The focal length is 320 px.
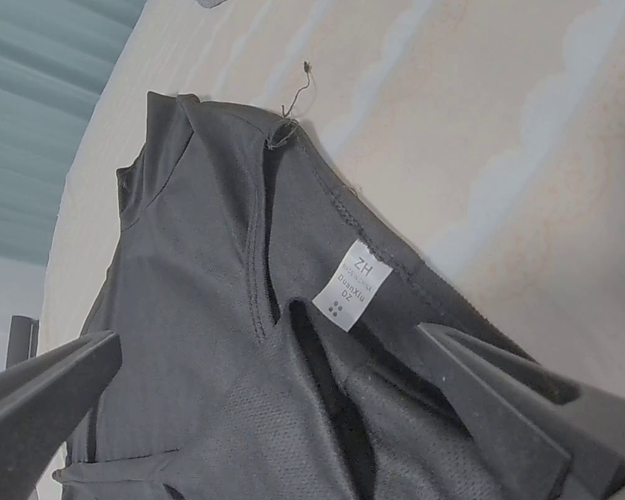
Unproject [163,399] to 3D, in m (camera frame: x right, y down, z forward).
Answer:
(-0.104, 0.115, 0.219)

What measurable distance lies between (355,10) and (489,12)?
0.079 m

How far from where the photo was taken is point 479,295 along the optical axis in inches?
3.89

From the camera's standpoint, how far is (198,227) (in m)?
0.216

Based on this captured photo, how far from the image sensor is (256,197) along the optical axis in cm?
17.4

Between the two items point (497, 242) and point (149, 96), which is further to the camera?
point (149, 96)

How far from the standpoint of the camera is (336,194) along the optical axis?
0.456 ft

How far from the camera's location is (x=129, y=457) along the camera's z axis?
0.252 metres

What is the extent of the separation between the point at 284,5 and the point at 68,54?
5.146 feet

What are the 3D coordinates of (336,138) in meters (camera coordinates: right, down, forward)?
(0.012, -0.052, 0.146)

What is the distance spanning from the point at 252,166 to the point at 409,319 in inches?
4.61

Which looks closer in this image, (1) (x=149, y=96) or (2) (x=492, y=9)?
(2) (x=492, y=9)

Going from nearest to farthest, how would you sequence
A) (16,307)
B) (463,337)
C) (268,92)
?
1. (463,337)
2. (268,92)
3. (16,307)

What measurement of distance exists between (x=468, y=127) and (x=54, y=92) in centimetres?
182.6

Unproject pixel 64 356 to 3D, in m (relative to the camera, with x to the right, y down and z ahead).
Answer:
(-0.060, 0.030, 0.067)

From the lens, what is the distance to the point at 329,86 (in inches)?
6.05

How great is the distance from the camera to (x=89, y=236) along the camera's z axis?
49.7 cm

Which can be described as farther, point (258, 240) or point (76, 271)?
point (76, 271)

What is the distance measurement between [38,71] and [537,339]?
184.5 cm

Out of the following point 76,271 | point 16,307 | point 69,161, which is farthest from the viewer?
point 16,307

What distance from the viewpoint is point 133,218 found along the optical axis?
1.022ft

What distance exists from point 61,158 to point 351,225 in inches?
79.36

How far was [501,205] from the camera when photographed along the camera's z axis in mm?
96
